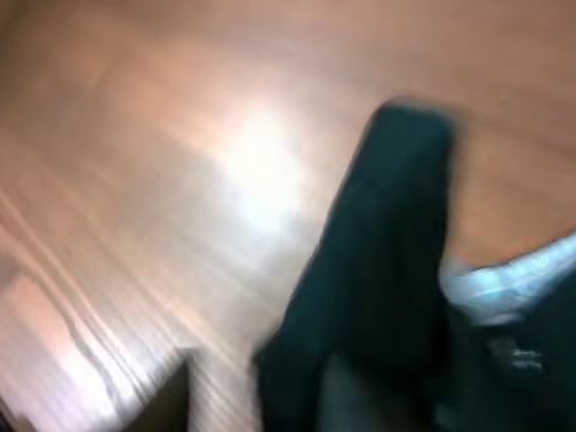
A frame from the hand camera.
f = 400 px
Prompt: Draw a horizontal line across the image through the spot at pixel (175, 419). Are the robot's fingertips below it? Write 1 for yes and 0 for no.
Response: 0

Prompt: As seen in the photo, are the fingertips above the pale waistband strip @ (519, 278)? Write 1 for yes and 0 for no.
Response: 0

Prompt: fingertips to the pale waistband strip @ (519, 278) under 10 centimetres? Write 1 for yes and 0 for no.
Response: 0

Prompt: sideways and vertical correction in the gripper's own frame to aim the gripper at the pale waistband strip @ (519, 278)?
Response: right by 18.8 centimetres / down by 9.2 centimetres

